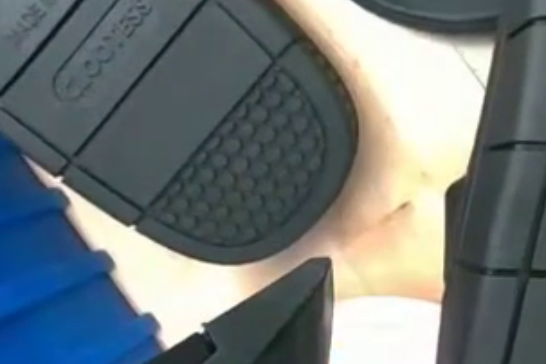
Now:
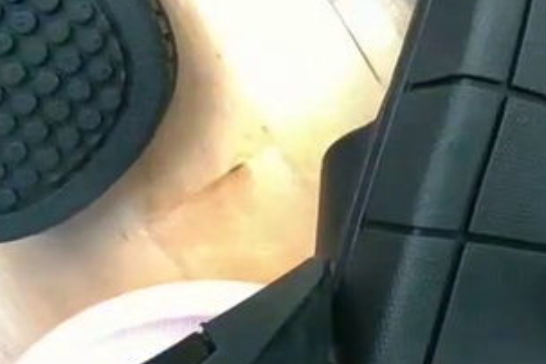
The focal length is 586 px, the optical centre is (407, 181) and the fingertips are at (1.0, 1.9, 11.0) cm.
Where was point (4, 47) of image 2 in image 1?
[248, 133]
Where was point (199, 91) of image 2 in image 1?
[374, 149]
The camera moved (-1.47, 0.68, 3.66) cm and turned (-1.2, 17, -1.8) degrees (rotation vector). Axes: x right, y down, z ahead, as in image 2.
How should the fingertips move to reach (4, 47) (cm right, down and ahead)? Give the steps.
Same point in image 1: (248, 133)
Lens distortion: small
Corrected for the turn = (248, 133) rotated by (1.2, -17, 1.8) degrees = (40, 104)
Parallax in y = 104 - 47 = 57 px
Pixels from centre = 104 - 181 = -77 px
Depth = (focal length * move down - pixels from centre * move ahead) / parallax = (586 * 0.68 - (-77) * 3.66) / 57 = (398.48 - (-281.82)) / 57 = 680.3 / 57 = 11.9 cm
Right of the camera = (x - centre x) * depth / focal length = (4 - 407) * 11.9 / 586 = -8.2 cm
Down from the camera = (y - centre y) * depth / focal length = (47 - 181) * 11.9 / 586 = -2.7 cm
From the fingertips = (right, down, depth) - fingertips = (-8.2, -2.7, 11.9) - (1.0, 1.9, 11.0) = (-9.2, -4.6, 0.9) cm
If I closed now, would that point be between the fingertips? no
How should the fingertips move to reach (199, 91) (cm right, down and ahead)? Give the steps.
Same point in image 1: (374, 149)
Lens distortion: small
Corrected for the turn = (374, 149) rotated by (1.2, -17, 1.8) degrees = (192, 130)
Parallax in y = 130 - 91 = 39 px
Pixels from centre = 130 - 181 = -51 px
Depth = (focal length * move down - pixels from centre * move ahead) / parallax = (586 * 0.68 - (-51) * 3.66) / 39 = (398.48 - (-186.66)) / 39 = 585.14 / 39 = 15.0 cm
Right of the camera = (x - centre x) * depth / focal length = (199 - 407) * 15.0 / 586 = -5.3 cm
Down from the camera = (y - centre y) * depth / focal length = (91 - 181) * 15.0 / 586 = -2.3 cm
From the fingertips = (right, down, depth) - fingertips = (-5.3, -2.3, 15.0) - (1.0, 1.9, 11.0) = (-6.3, -4.2, 4.0) cm
If I closed now, would that point be between the fingertips? no
